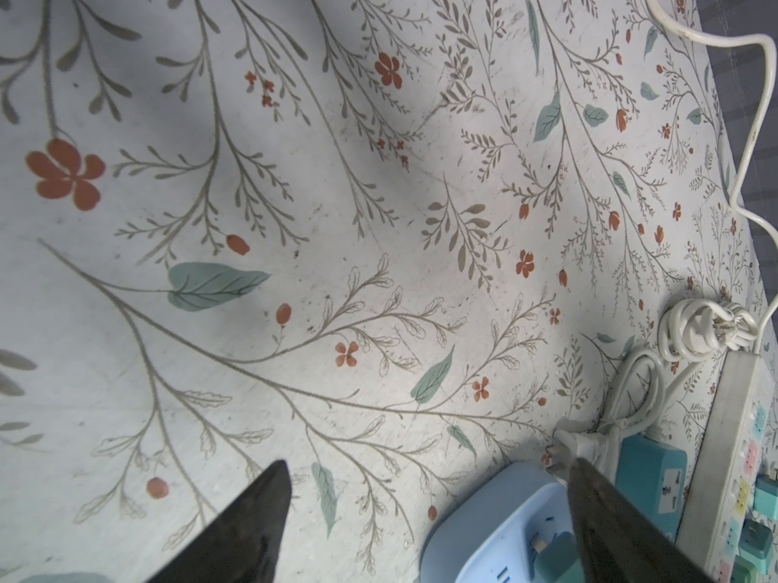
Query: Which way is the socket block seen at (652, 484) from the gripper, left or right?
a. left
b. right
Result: b
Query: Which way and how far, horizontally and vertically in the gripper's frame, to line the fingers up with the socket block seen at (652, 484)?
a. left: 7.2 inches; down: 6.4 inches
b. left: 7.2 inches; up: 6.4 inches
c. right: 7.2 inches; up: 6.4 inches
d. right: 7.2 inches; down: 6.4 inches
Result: d
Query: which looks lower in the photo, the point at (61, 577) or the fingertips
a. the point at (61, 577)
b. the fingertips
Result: a
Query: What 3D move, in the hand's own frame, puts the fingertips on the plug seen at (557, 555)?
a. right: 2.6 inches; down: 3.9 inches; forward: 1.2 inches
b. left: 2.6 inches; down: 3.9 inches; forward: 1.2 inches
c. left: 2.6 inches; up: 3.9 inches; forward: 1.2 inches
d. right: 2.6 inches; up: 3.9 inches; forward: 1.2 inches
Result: a
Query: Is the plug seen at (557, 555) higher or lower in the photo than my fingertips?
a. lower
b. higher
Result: a
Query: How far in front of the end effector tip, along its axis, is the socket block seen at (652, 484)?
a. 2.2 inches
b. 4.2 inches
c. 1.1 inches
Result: b
